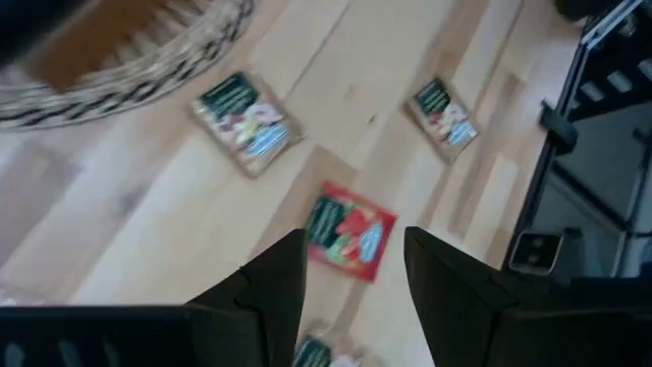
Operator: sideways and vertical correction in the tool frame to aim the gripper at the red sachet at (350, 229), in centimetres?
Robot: right 0.9 cm / down 7.7 cm
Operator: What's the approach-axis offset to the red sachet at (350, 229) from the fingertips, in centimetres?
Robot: 16.0 cm
